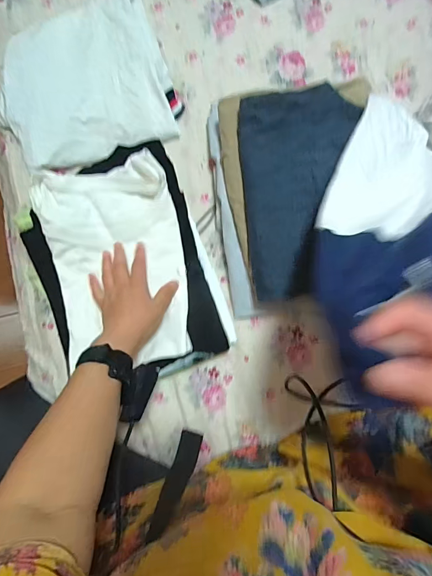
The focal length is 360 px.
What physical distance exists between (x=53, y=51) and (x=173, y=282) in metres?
0.391

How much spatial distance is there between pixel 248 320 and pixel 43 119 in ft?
1.386

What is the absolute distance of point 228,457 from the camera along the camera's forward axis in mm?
484

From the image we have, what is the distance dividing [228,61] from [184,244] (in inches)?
12.11

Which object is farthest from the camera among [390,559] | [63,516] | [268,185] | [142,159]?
[142,159]

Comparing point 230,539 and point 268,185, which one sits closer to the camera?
point 230,539

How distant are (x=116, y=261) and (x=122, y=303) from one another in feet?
0.253

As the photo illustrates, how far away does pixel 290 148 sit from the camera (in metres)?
0.467

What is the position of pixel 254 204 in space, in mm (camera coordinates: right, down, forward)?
(51, -109, 475)

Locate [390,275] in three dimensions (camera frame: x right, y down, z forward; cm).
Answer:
(13.5, -0.9, 27.1)

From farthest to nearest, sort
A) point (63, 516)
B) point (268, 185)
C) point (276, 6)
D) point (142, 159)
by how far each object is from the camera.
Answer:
point (276, 6) > point (142, 159) > point (268, 185) > point (63, 516)

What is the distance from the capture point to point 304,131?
467mm

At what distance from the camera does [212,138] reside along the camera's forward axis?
53.9 cm

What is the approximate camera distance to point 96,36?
565 mm

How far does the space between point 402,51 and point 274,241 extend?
40.1cm

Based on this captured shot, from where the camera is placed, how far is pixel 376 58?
56.9 centimetres

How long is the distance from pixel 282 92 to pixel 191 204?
19.6 cm

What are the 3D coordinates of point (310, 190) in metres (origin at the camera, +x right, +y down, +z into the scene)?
(0.123, -0.126, 0.466)

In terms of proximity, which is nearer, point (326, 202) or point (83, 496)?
point (83, 496)

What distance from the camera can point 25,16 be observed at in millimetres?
601

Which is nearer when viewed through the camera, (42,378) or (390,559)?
(390,559)

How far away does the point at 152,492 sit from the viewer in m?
0.450

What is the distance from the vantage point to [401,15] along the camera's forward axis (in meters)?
0.582
